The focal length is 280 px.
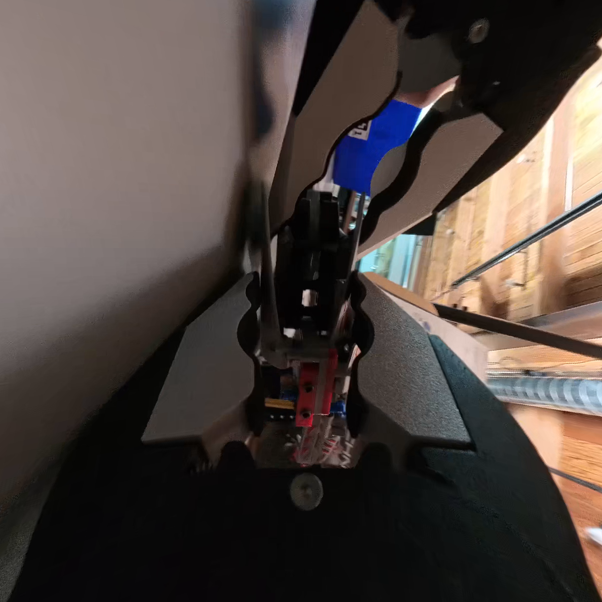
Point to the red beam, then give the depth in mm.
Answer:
(310, 389), 140 mm

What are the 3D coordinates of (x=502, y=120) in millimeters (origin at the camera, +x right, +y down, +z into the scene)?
(81, -72, 108)

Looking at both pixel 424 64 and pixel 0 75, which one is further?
pixel 424 64

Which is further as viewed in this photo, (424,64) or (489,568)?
(424,64)

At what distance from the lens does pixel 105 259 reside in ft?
0.197

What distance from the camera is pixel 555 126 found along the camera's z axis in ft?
12.394

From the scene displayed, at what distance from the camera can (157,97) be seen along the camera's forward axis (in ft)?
0.205

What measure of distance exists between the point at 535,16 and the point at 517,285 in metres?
5.042

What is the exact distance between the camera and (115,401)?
0.230 ft

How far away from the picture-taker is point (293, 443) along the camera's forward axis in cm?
30.5

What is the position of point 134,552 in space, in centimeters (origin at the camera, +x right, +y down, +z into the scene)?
(-2.6, 3.9, 4.3)

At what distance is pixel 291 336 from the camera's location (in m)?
0.147

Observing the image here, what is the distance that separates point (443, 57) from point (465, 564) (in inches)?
6.21

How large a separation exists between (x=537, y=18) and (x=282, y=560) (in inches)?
6.18

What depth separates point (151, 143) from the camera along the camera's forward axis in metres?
0.064

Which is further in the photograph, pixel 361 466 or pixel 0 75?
pixel 361 466

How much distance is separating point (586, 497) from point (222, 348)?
389.0cm

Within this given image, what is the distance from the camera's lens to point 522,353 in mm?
2856
